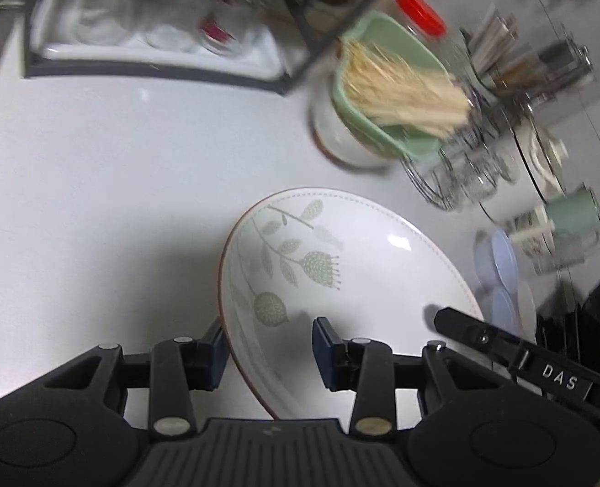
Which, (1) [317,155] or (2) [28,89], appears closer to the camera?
(2) [28,89]

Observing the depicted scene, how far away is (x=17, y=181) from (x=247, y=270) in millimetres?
191

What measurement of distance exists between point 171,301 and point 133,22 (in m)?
0.283

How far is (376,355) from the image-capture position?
9.8 centimetres

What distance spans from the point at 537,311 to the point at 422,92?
0.695 m

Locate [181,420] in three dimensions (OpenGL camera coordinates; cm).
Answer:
(-2.4, -3.6, -6.1)

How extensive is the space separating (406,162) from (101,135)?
0.411m

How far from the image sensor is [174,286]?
24.2cm

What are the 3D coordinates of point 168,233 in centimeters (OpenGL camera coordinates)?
(-10.1, 0.8, -25.1)

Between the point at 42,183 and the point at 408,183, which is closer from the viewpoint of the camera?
the point at 42,183

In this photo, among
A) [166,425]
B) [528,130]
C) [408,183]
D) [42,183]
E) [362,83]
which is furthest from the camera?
[528,130]

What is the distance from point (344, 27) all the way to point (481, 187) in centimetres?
32.7

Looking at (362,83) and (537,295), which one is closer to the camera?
(362,83)

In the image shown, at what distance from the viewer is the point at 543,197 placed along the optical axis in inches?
21.25

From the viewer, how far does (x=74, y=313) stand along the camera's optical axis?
191 millimetres

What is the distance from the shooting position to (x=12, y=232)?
0.177 metres

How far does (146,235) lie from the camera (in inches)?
9.43

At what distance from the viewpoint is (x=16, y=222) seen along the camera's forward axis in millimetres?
181

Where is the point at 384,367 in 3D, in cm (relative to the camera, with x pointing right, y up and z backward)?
(2.4, -3.4, -8.9)

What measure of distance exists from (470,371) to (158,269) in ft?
0.715

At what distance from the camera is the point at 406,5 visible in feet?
1.241

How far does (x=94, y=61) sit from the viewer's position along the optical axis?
0.781 ft

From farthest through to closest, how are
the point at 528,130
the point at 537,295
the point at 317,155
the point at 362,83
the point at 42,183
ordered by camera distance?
the point at 537,295, the point at 528,130, the point at 317,155, the point at 362,83, the point at 42,183
